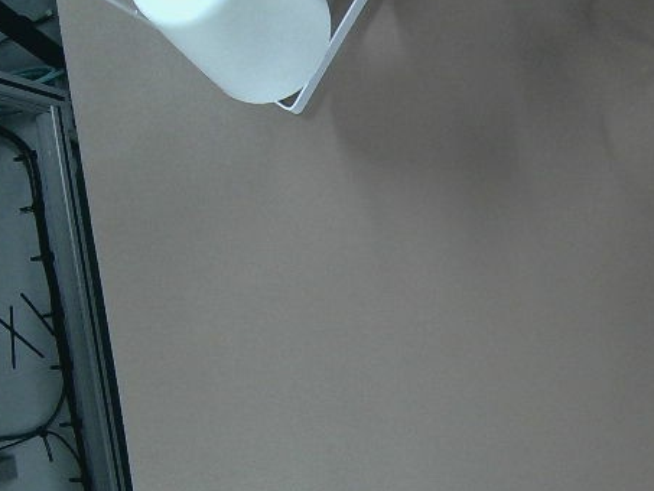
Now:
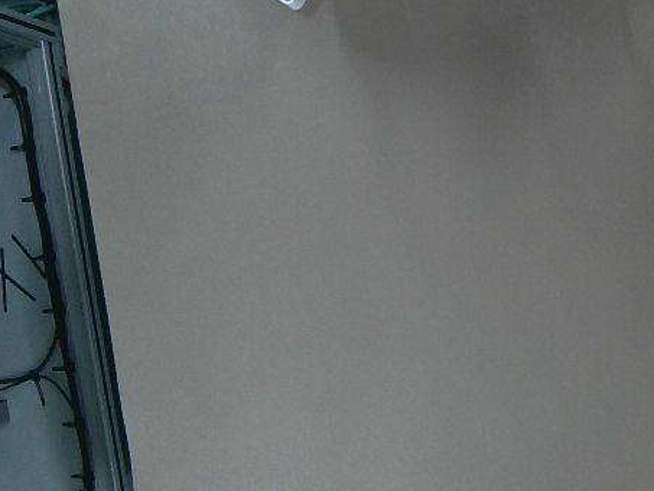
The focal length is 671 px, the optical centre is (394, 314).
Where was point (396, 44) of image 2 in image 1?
[390, 145]
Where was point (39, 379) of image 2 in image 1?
[47, 434]
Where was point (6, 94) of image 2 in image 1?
[16, 157]
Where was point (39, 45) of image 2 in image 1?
[49, 110]
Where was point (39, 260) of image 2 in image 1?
[48, 318]
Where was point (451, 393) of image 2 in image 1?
[449, 473]
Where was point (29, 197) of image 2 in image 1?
[38, 256]
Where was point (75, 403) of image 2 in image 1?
[82, 458]
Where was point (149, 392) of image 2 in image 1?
[158, 472]
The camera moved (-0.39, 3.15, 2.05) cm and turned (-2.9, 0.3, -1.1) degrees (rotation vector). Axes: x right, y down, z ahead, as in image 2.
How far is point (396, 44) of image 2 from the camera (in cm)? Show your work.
Same point in image 1: (390, 145)
Lens distortion: small
With the camera's turn undone = (390, 145) rotated by (2.9, -0.3, 1.1) degrees = (390, 108)
Parallax in y = 108 − 44 = 64 px
Pixels from centre = 108 − 314 = -206 px
Depth = (focal length × move down − pixels from centre × move ahead) ÷ parallax = (671 × 3.15 − (-206) × 2.05) ÷ 64 = (2113.65 − (-422.3)) ÷ 64 = 2535.95 ÷ 64 = 39.6 cm
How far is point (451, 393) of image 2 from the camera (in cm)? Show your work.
Same point in image 1: (449, 473)
Lens distortion: small
With the camera's turn undone = (449, 473) rotated by (2.9, -0.3, 1.1) degrees = (442, 438)
Parallax in y = 438 − 393 = 45 px
Pixels from centre = 438 − 314 = 124 px
Depth = (focal length × move down − pixels from centre × move ahead) ÷ parallax = (671 × 3.15 − 124 × 2.05) ÷ 45 = (2113.65 − 254.2) ÷ 45 = 1859.45 ÷ 45 = 41.3 cm
